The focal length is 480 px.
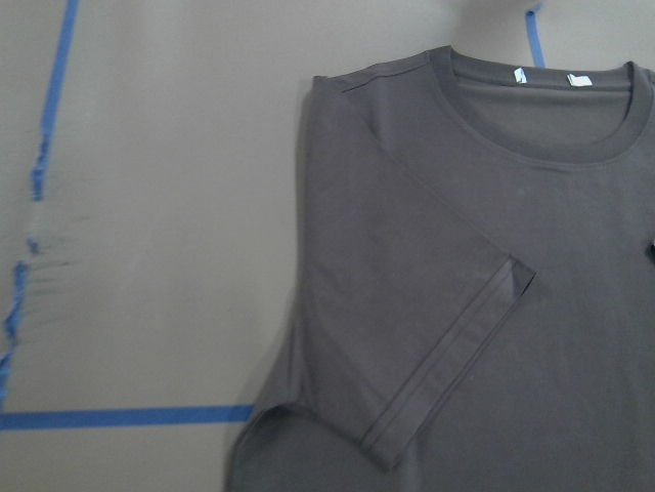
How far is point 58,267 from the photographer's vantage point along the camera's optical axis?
0.31m

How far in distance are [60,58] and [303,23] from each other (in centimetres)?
19.8

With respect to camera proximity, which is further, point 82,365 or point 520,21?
point 520,21

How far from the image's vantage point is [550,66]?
42.1cm

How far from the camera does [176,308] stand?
30.9cm

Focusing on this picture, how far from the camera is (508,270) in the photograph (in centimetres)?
34.2

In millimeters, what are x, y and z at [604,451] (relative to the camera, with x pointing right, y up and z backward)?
(175, -129, -301)

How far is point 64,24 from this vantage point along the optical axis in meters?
0.39

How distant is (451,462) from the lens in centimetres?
28.9

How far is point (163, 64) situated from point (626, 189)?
1.258 ft

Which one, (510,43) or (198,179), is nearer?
(198,179)

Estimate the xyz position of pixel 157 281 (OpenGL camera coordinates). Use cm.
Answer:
(-11.3, -2.1, -31.4)

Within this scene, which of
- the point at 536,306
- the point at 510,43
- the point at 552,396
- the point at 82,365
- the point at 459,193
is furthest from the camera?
the point at 510,43

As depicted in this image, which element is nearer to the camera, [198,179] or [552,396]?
[552,396]

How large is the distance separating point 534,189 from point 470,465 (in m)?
0.21

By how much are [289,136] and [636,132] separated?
293mm

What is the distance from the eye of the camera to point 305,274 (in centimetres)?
32.5

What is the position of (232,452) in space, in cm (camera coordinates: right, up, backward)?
(-5.6, -12.0, -28.1)

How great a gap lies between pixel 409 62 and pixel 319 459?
0.32 m

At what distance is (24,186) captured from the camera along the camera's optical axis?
0.33 meters

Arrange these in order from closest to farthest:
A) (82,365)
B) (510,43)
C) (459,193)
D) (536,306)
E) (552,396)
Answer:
1. (82,365)
2. (552,396)
3. (536,306)
4. (459,193)
5. (510,43)

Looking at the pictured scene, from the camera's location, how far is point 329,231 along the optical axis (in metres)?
0.34

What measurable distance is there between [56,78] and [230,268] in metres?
0.21
